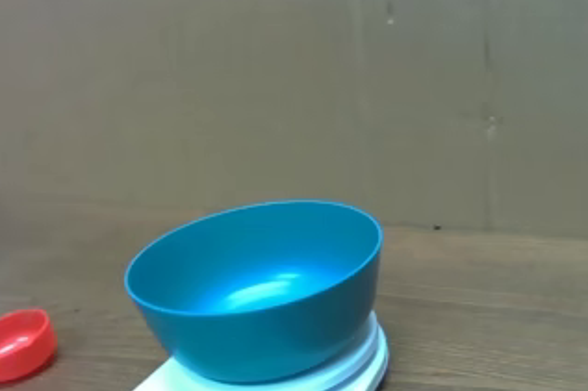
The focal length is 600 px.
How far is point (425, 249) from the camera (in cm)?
62.6
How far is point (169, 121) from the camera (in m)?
0.766
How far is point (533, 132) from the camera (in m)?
0.590
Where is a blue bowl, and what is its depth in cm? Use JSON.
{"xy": [249, 286], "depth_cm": 47.0}
